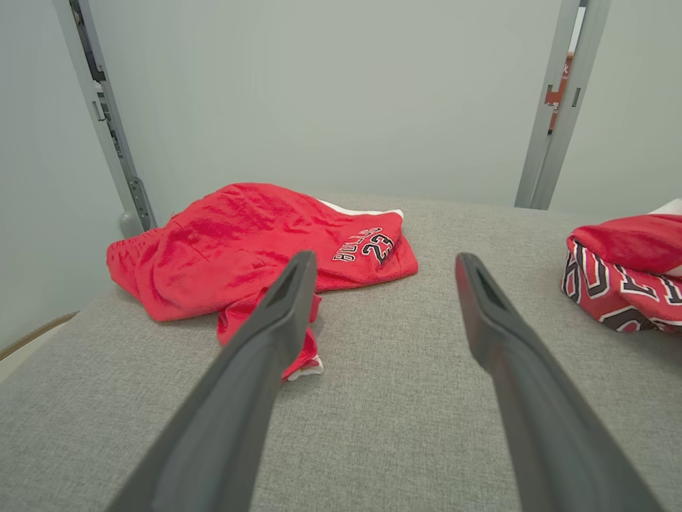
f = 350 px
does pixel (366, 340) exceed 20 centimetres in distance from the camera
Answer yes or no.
yes

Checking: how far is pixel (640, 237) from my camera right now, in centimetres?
The depth is 24.5 centimetres.

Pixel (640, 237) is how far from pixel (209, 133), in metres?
Just about 0.843 metres.

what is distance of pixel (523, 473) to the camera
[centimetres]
Its depth is about 6.0 centimetres.

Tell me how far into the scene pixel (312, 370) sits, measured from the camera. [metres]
About 0.240 metres from the camera.

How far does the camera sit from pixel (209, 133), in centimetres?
Looks like 82.9 centimetres.

